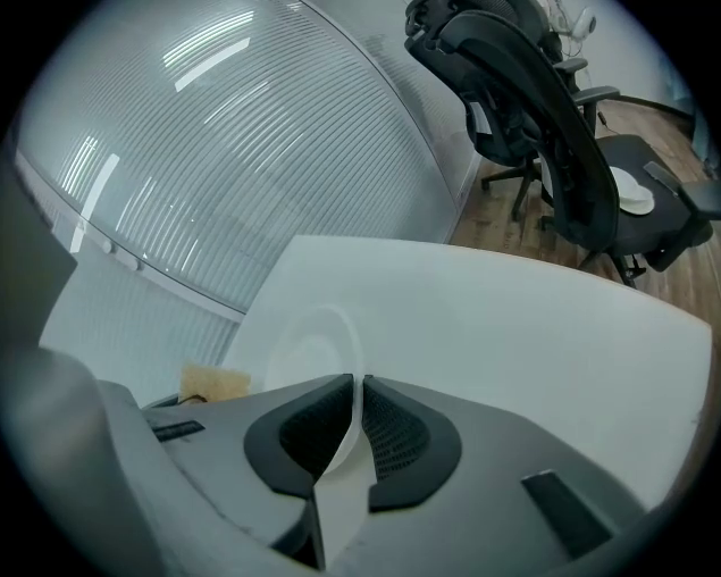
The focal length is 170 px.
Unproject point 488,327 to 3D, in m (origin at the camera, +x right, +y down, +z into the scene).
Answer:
(0.072, 0.022, 0.081)

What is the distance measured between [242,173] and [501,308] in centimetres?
58.2

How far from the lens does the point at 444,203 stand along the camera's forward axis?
3.017 ft

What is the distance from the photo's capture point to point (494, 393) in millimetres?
65

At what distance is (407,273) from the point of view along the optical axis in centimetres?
13.8

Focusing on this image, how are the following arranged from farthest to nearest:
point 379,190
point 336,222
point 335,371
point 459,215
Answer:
1. point 459,215
2. point 379,190
3. point 336,222
4. point 335,371

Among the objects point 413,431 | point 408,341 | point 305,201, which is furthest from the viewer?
point 305,201

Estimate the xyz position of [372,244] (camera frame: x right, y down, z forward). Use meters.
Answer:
(0.014, -0.049, 0.187)

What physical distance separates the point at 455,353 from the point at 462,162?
1.449 metres

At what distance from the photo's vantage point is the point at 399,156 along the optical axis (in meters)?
0.634

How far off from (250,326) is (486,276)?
0.417m

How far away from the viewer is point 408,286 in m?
0.130

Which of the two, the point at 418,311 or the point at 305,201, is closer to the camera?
the point at 418,311

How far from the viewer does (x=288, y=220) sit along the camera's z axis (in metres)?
0.475

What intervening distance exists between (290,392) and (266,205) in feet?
1.666

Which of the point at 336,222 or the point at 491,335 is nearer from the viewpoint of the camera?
the point at 491,335

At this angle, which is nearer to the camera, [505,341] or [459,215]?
[505,341]

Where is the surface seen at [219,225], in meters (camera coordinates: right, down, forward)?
(-0.376, -0.168, 0.363)

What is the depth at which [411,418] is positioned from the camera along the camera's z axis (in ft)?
0.205

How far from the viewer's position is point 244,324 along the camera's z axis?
374 millimetres

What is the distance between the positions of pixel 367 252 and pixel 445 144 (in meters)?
1.143

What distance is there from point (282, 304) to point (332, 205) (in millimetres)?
411

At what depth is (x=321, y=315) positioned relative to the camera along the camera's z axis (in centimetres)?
17.7
